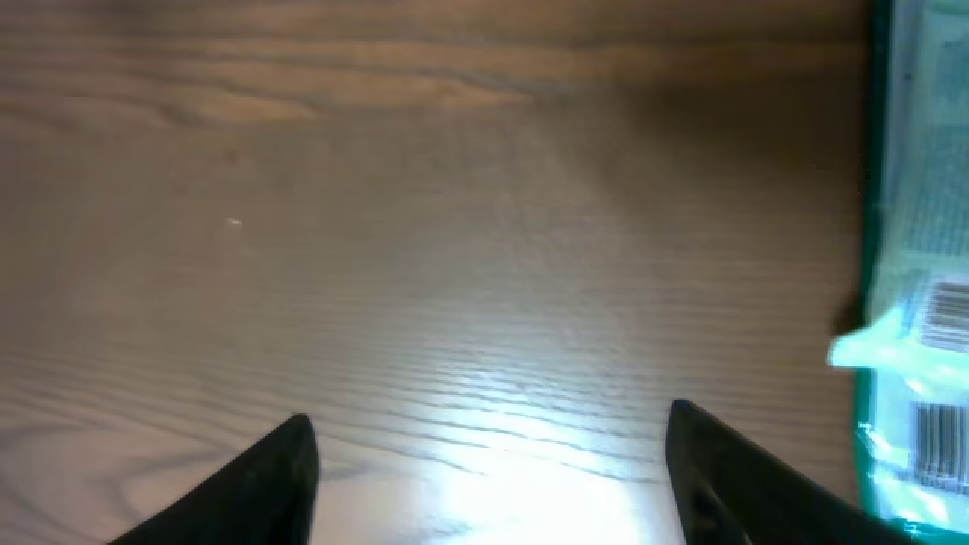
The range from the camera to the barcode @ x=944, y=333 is 0.154 meters.
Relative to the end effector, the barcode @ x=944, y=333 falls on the right.
